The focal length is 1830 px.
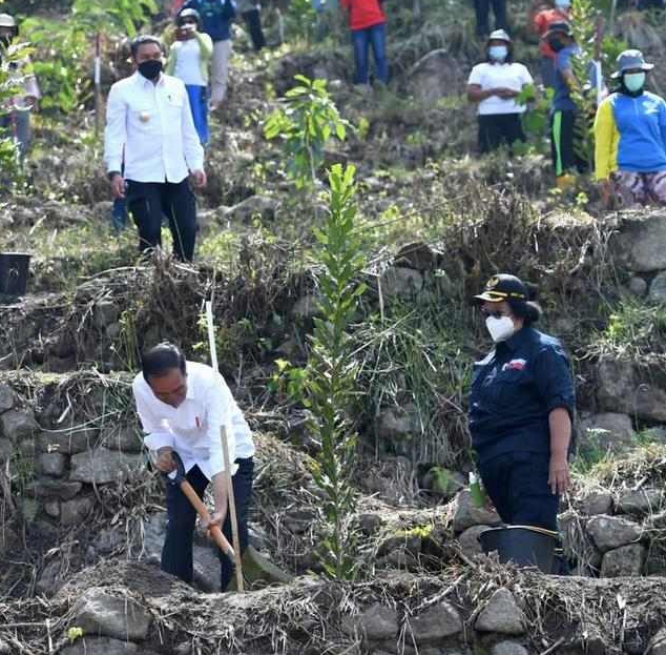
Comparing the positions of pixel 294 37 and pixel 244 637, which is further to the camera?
pixel 294 37

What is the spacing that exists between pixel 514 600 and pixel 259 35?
11728 mm

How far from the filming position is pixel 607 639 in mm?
7897

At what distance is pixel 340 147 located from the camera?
1627cm

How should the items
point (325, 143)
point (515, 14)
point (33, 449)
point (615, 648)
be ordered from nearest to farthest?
1. point (615, 648)
2. point (33, 449)
3. point (325, 143)
4. point (515, 14)

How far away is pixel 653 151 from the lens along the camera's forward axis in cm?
1237

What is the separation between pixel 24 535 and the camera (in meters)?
10.5

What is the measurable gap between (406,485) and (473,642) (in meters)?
2.94

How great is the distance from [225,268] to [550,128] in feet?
13.7

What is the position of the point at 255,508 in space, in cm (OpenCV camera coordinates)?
(-44, 102, 1036)

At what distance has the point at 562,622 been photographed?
7964 mm

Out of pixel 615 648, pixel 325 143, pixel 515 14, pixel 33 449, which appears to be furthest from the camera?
pixel 515 14

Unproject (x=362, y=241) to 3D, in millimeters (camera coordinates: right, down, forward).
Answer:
(196, -565, 11984)

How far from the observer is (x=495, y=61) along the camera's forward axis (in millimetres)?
15304

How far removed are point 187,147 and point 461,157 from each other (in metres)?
4.25

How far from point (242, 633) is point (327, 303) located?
5.59 ft

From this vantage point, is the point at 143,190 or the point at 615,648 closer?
the point at 615,648

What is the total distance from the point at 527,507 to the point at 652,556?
1189mm

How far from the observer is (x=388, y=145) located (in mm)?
16375

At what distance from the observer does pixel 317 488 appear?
408 inches

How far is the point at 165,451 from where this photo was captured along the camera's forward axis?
29.2ft

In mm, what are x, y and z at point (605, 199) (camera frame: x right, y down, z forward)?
(1881, -884, 12608)

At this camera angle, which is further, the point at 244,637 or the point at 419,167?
the point at 419,167
